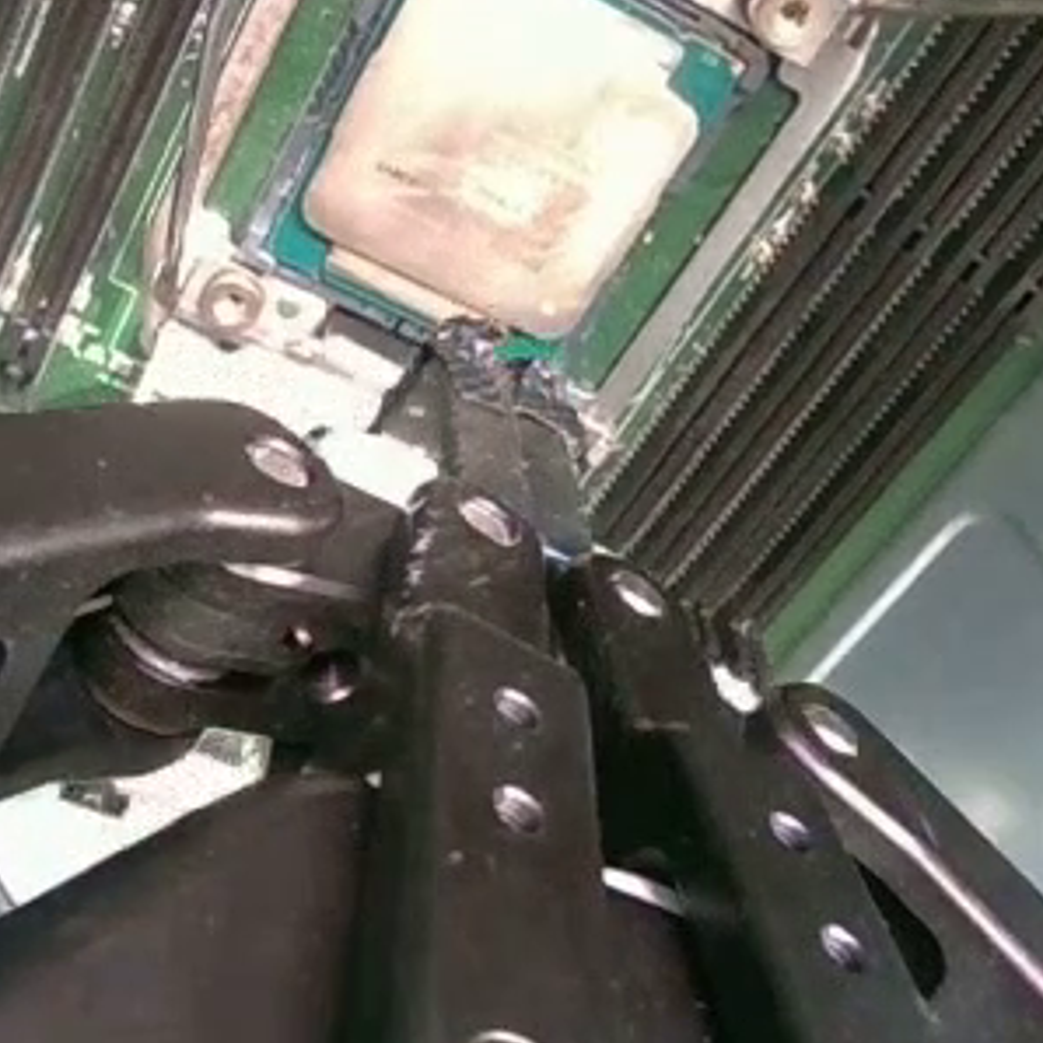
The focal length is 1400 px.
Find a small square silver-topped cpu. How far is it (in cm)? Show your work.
Pixel: (509, 145)
Opposite edges: (361, 75), (643, 230)
Size in pixels = √((643 - 361)² + (230 - 75)²) = 322 px
True size ≈ 4.3 cm
Distance = focal length · true size / size in pixels = 1400 · 4.3 / 322 = 18.7 cm
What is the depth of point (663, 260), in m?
0.201
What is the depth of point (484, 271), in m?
0.193
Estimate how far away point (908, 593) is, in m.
0.222
